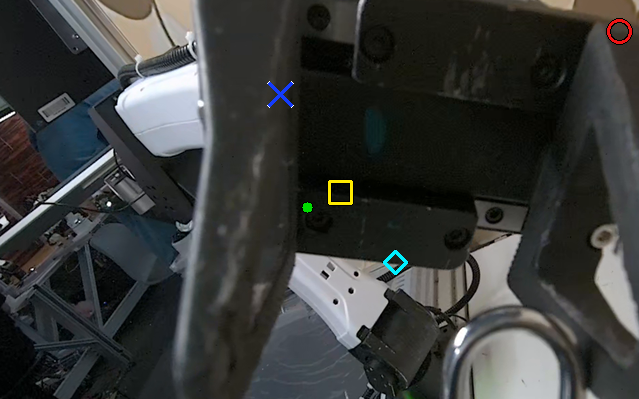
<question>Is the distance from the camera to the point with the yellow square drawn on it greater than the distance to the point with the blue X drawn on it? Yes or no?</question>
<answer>Yes</answer>
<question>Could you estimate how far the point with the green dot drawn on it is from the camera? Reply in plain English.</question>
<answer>The camera is 12.8 cm from the point with the green dot drawn on it.</answer>
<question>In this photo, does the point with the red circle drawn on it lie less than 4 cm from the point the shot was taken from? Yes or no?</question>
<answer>No</answer>
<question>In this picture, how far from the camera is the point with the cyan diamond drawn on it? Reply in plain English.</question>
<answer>The depth is 13.2 cm.</answer>
